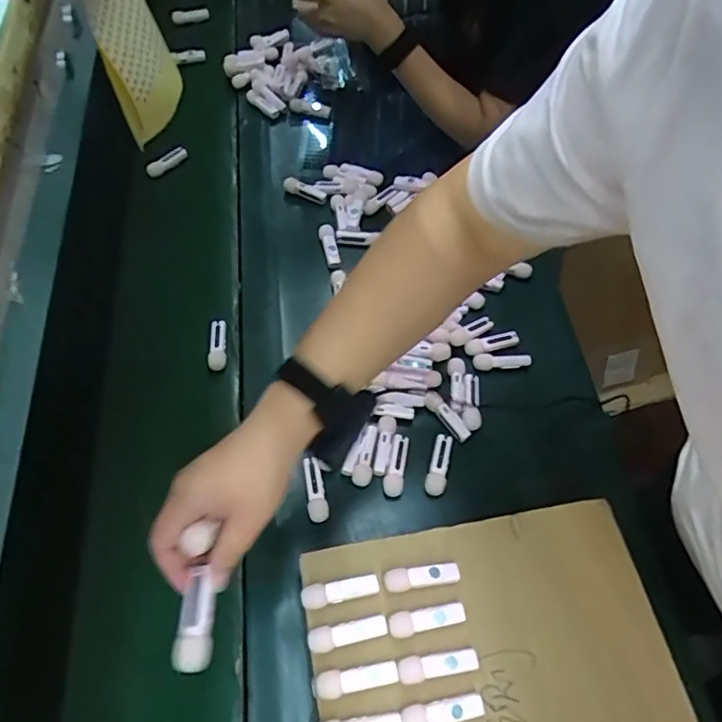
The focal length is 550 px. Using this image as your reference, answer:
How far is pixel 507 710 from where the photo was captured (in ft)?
1.445

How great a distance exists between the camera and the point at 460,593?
0.478 metres

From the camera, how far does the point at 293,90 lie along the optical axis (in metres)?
0.869

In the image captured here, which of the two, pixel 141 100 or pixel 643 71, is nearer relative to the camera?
pixel 643 71

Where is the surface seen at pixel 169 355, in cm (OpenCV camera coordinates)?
(-33.7, -0.9, 96.1)

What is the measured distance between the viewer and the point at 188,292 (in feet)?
2.977

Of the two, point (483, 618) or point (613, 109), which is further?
point (483, 618)

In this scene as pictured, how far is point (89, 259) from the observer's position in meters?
0.764

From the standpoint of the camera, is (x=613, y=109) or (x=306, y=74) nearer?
(x=613, y=109)

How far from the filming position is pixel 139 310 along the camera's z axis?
873 mm

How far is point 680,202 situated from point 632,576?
1.281 feet

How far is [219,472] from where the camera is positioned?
0.378 meters

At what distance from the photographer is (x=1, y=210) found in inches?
7.32

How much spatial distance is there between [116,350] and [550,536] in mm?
725

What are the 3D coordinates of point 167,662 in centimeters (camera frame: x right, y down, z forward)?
(-18.1, 28.3, 51.4)

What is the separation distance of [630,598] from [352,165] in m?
0.630

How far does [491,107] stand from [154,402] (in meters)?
0.750

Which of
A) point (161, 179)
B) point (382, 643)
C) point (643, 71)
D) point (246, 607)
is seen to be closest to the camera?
point (643, 71)

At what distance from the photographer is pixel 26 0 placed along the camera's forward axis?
221 mm

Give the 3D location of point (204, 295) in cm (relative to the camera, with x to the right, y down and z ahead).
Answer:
(-26.5, -11.1, 93.0)

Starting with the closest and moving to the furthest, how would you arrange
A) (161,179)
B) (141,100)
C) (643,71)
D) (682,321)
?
(643,71), (682,321), (141,100), (161,179)

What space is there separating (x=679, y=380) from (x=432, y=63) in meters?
0.577
